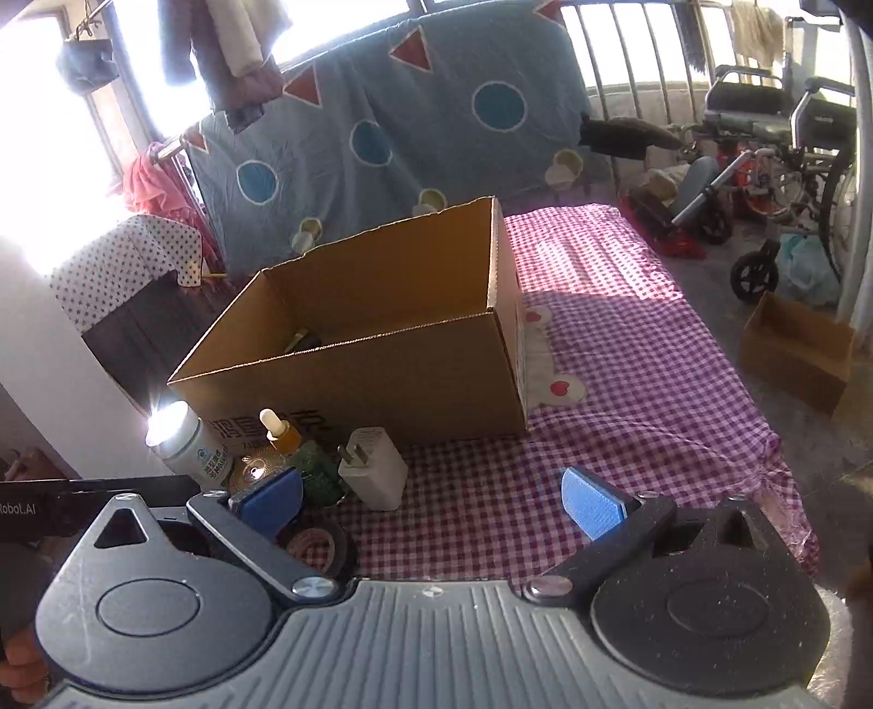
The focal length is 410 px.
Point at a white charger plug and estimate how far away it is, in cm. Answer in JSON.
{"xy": [374, 468], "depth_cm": 24.9}
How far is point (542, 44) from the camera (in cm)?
106.3
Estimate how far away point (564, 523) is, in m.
0.221
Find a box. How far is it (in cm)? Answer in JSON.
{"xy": [410, 306], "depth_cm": 45.4}
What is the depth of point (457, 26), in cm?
105.1
